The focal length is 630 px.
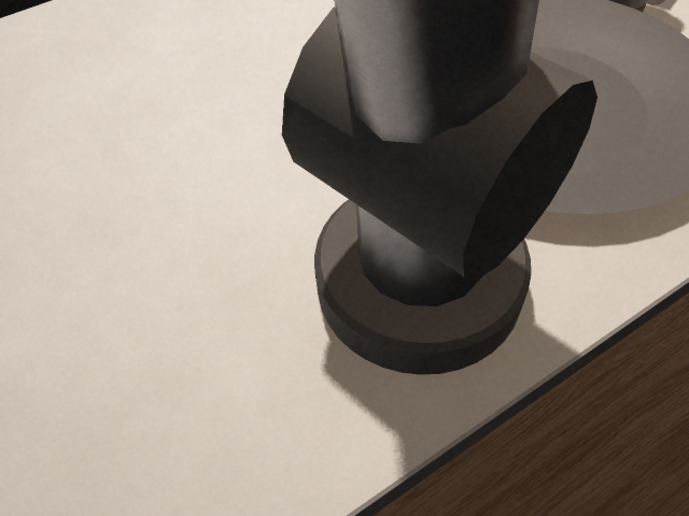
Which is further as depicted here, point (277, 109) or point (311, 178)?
point (277, 109)

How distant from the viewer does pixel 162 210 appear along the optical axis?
45.6 cm

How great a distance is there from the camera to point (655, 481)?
3.718 feet

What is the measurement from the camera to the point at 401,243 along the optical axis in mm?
318

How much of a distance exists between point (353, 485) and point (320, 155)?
6.88 inches

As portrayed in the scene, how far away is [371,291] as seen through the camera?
0.37 meters

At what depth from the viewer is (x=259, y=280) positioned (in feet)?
1.37

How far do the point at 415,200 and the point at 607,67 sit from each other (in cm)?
35.0

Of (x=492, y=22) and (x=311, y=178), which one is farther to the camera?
(x=311, y=178)

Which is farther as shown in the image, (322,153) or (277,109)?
(277,109)

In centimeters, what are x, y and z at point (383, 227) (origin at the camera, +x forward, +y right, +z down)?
(31.6, 2.0, -1.5)

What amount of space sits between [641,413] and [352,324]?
1052 mm

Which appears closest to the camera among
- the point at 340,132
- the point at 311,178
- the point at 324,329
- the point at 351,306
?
the point at 340,132

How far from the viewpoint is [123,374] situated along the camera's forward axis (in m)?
0.38

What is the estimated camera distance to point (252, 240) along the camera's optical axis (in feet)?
1.43

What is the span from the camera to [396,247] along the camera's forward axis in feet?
1.06

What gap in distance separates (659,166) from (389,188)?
0.27 meters

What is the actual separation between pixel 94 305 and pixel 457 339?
0.23m

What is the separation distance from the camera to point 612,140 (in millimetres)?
476

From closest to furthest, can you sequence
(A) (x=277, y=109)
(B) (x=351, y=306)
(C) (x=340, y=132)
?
(C) (x=340, y=132), (B) (x=351, y=306), (A) (x=277, y=109)

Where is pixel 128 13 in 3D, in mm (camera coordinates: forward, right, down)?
(605, -206, -234)

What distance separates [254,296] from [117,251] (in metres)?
0.10

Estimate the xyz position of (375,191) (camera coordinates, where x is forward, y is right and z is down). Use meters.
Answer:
(0.278, 0.013, -0.029)
